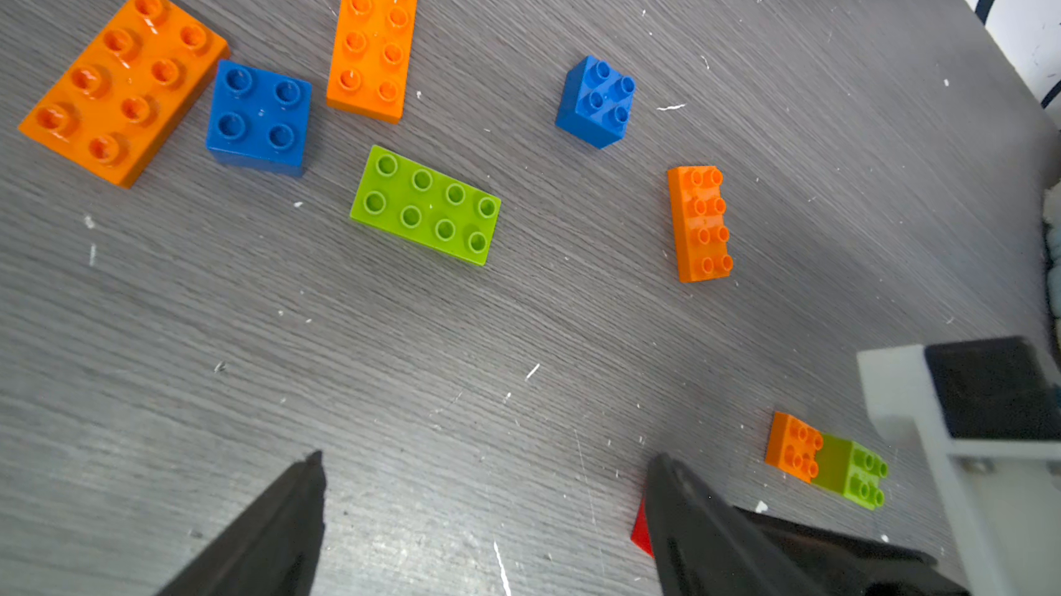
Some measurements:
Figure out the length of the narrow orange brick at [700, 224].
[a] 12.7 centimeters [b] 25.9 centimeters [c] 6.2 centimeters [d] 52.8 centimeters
[c]
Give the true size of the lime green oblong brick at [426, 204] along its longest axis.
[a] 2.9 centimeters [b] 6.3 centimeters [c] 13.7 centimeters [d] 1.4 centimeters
[b]
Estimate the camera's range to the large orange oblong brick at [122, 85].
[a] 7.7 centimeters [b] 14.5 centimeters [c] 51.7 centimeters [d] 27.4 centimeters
[b]
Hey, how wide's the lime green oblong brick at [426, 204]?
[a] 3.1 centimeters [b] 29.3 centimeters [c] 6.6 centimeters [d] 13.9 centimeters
[a]
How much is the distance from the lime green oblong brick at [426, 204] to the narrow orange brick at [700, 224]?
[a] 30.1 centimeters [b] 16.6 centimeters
[b]
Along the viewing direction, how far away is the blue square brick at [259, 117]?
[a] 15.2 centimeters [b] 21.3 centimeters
[a]
